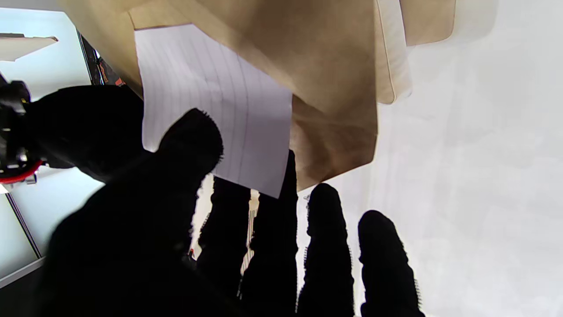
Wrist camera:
In three-dimensional space, how far apart are the surface at (483, 144) and the surface at (376, 207)? Reply in plain English.
Answer: I'd say 212 millimetres.
For this image, determine the depth of the surface at (439, 115). Reply in plain English.
Answer: About 392 millimetres from the camera.
Which object lies further away from the lens, the surface at (478, 29) or the surface at (376, 207)? Reply in plain English.
Answer: The surface at (376, 207), it's more distant.
Find the real distance, not the image one, between the surface at (439, 115) and the surface at (358, 178). Reply in plain English.
Answer: That's roughly 191 millimetres.
distance camera the surface at (538, 122)
Reply in plain English.
Answer: Roughly 320 millimetres from the viewpoint.
Tell which is farther away: the surface at (358, 178) or the surface at (506, 57). Reply in plain English.
Answer: That would be the surface at (358, 178).
